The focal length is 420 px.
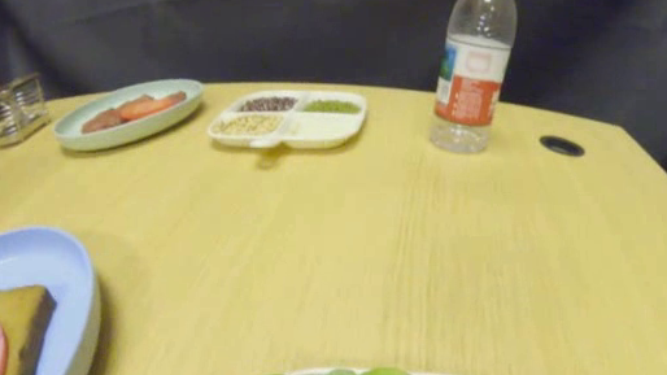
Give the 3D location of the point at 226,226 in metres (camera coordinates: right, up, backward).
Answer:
(-0.080, -0.030, -0.304)

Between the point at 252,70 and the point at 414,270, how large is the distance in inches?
25.06

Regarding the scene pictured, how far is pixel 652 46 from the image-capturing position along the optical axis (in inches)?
22.02

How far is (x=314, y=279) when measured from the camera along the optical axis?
0.808 feet

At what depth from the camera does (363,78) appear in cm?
74.0

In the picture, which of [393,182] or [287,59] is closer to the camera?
[393,182]

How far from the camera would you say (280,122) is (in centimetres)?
45.7

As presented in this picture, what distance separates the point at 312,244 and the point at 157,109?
14.73 inches

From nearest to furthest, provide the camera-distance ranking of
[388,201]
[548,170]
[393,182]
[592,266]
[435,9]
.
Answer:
[592,266]
[388,201]
[393,182]
[548,170]
[435,9]

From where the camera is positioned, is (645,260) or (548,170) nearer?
(645,260)

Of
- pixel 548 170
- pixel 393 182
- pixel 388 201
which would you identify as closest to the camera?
pixel 388 201

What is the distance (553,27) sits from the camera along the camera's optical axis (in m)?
0.618

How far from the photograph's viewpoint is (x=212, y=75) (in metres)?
0.778

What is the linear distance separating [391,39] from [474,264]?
565mm

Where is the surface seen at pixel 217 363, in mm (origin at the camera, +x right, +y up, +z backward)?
(-62, -96, -186)

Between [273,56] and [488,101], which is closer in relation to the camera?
[488,101]

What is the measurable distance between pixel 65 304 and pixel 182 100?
399 millimetres

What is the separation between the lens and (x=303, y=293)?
0.235 meters

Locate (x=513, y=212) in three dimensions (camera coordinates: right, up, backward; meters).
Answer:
(0.146, -0.020, -0.321)

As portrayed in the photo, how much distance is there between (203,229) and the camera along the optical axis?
30.1 cm

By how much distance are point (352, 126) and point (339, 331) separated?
0.947ft

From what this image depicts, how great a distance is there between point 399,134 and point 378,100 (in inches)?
5.05

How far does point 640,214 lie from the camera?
0.323m
